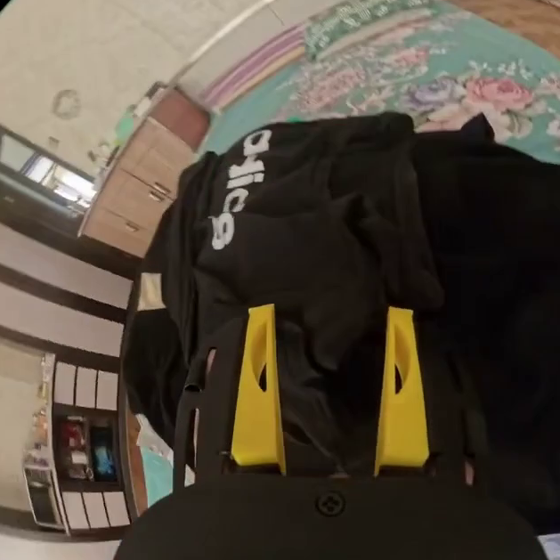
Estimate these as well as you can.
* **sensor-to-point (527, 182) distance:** 155 millimeters
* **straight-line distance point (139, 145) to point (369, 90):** 1321 millimeters
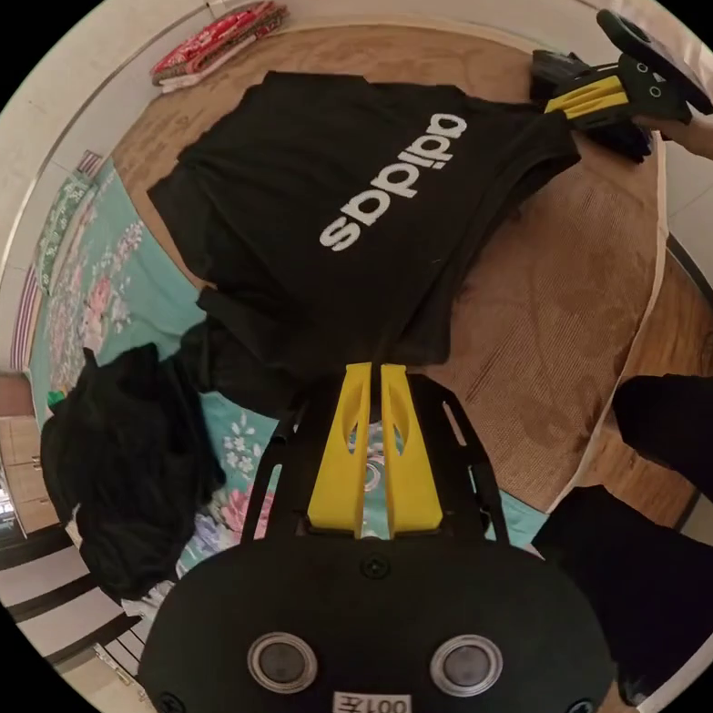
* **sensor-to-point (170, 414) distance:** 318 millimeters
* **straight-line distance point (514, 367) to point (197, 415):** 448 millimeters
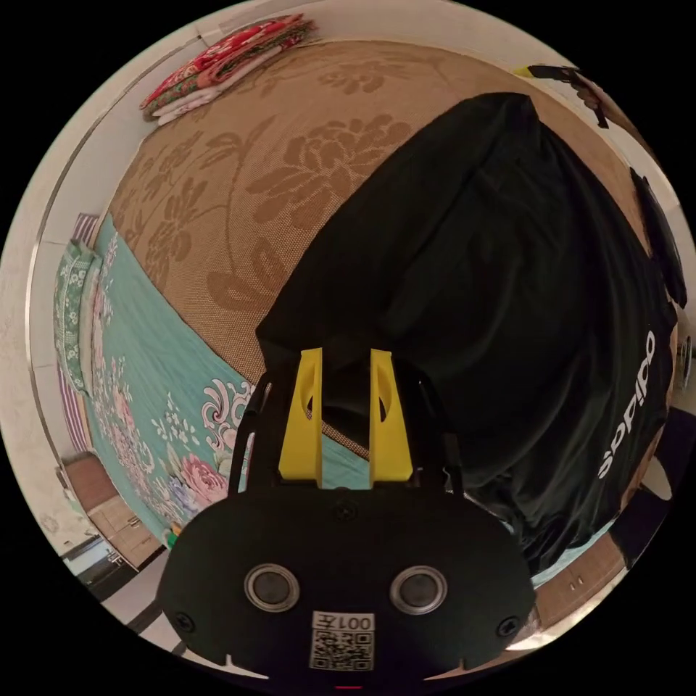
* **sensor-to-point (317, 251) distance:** 202 millimeters
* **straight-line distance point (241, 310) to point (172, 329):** 147 millimeters
